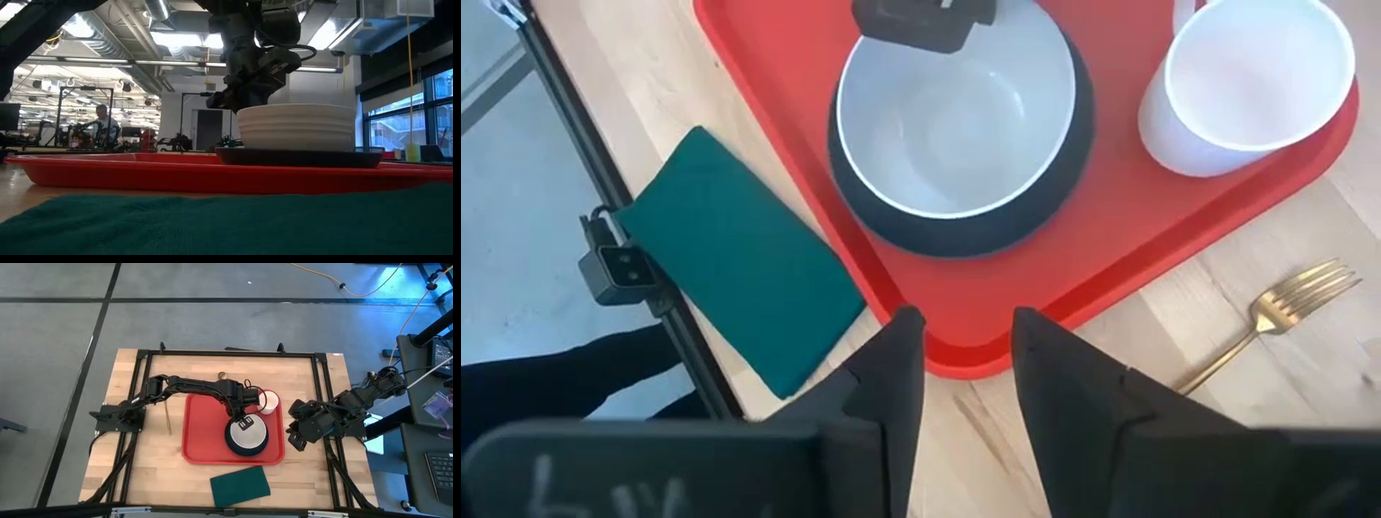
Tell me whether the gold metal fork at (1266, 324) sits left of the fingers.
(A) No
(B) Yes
(A) No
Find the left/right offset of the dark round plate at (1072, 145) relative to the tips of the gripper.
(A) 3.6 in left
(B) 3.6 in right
(B) 3.6 in right
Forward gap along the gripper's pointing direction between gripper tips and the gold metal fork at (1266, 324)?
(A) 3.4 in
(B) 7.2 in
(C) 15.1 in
(B) 7.2 in
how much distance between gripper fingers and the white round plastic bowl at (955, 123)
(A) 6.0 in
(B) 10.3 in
(B) 10.3 in
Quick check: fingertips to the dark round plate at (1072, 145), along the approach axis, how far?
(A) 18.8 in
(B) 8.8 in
(B) 8.8 in
